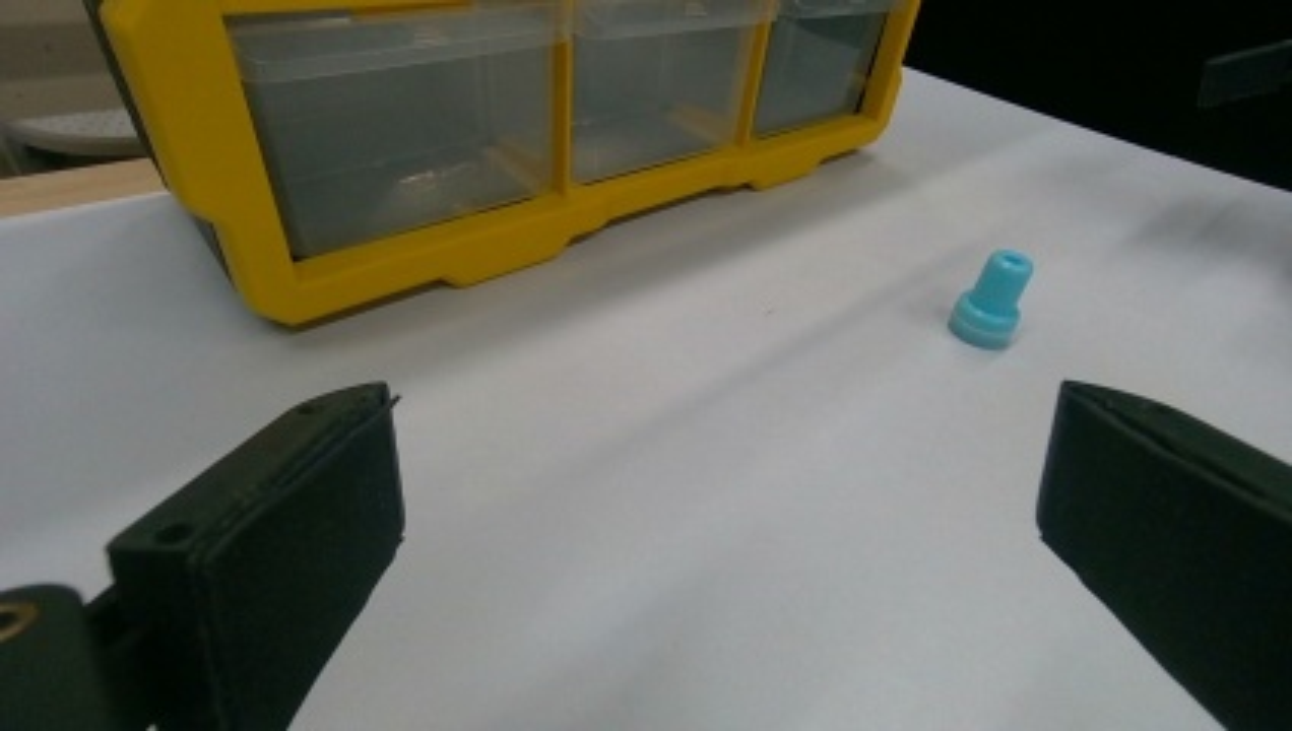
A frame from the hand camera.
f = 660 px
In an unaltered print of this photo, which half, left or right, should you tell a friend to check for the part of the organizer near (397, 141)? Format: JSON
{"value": "left"}

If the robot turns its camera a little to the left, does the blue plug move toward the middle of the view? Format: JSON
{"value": "no"}

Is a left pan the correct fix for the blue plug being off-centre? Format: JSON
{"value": "no"}

